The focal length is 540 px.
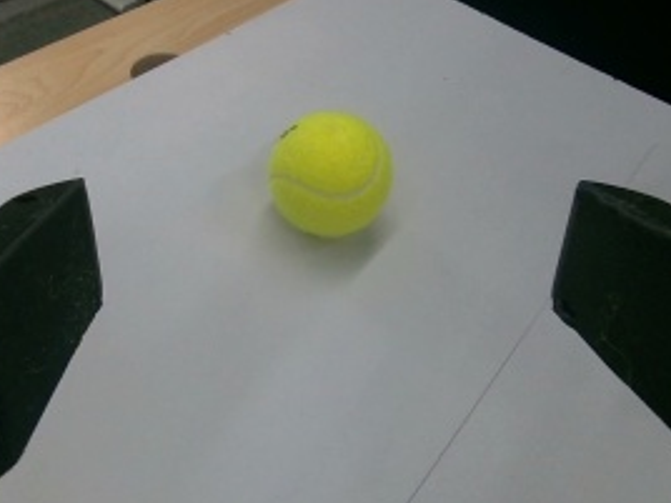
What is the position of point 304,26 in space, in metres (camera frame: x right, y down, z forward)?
(-0.026, -0.185, 0.444)

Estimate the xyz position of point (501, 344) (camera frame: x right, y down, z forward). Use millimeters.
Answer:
(85, 48, 285)

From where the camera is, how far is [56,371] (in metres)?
0.080

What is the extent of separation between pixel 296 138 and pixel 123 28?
267mm

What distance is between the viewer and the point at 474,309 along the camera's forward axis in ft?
0.974

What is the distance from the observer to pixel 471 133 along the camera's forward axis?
1.284 ft

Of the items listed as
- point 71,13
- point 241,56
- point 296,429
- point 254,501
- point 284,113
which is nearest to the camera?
point 254,501

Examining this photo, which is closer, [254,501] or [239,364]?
[254,501]

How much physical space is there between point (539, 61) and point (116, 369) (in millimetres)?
406

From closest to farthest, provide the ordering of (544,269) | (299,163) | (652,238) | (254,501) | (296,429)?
(652,238), (254,501), (296,429), (299,163), (544,269)

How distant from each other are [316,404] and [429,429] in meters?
0.052

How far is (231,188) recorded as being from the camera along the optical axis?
1.053ft

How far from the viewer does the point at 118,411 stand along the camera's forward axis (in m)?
0.227

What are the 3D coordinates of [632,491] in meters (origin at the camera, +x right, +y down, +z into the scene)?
(0.130, 0.106, 0.249)

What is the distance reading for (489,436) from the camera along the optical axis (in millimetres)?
253

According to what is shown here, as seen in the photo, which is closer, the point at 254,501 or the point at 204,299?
the point at 254,501

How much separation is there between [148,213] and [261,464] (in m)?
0.152

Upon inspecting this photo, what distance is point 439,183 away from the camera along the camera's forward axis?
13.93 inches

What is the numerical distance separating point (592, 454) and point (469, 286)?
0.324ft

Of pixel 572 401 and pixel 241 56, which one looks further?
pixel 241 56

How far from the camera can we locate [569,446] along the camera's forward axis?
0.257m

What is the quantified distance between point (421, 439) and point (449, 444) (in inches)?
0.50

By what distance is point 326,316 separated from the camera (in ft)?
0.908
